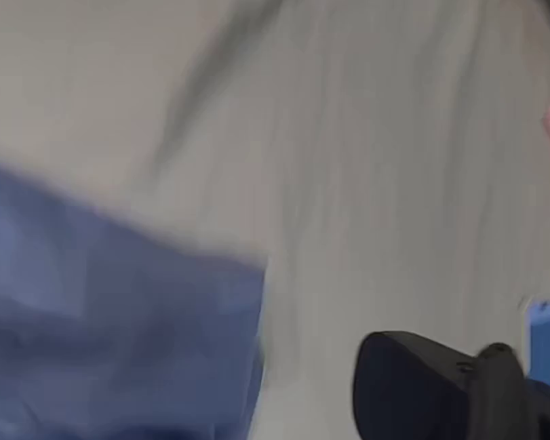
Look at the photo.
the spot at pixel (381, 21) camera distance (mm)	362
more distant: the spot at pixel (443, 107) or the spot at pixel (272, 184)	spot at pixel (443, 107)
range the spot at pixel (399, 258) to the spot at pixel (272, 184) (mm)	108
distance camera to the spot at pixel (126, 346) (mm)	191
